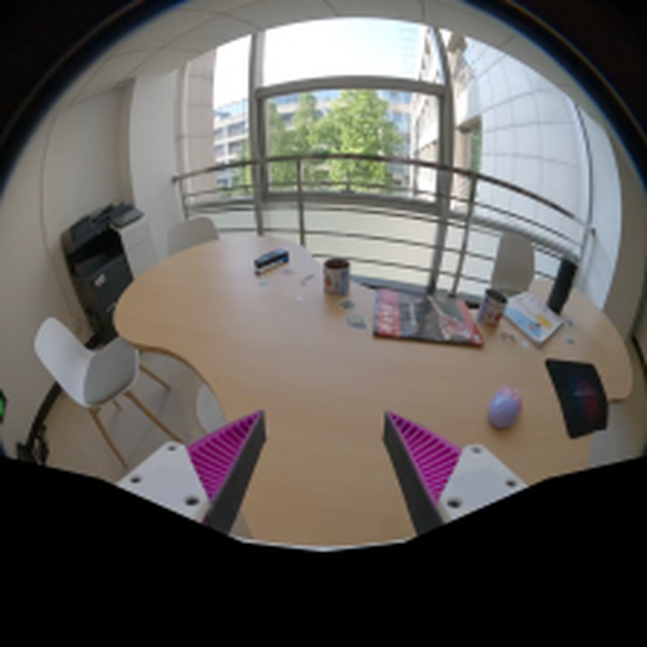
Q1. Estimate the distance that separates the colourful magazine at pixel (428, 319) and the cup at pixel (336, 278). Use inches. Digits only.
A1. 10.3

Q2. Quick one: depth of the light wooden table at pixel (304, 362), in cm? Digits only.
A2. 49.9

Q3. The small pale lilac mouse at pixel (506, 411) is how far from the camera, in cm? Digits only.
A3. 33.3

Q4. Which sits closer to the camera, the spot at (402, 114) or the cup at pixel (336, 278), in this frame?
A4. cup at pixel (336, 278)

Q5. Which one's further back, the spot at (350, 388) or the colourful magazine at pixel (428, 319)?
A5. colourful magazine at pixel (428, 319)

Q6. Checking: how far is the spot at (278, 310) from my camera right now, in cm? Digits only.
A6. 64.6

